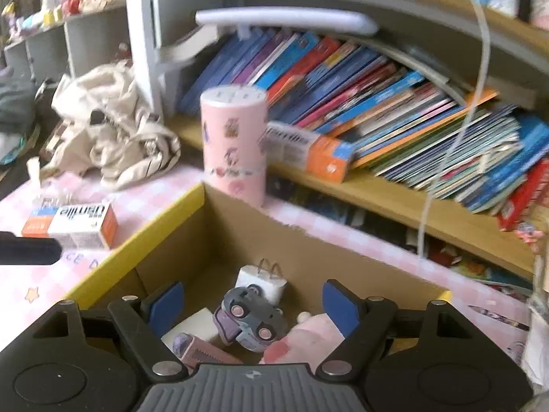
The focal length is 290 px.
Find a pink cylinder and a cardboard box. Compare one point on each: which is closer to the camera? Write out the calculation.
Pink cylinder: at (234, 152), depth ≈ 33.7 cm
Cardboard box: at (168, 236), depth ≈ 24.9 cm
Comparison: 24.9 < 33.7
Closer: cardboard box
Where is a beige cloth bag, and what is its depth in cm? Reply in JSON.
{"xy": [114, 129], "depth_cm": 44.7}
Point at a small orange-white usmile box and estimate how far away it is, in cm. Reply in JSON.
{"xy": [72, 224], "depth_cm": 33.5}
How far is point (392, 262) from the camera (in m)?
0.35
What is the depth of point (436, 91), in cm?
29.8
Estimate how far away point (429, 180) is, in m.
0.37
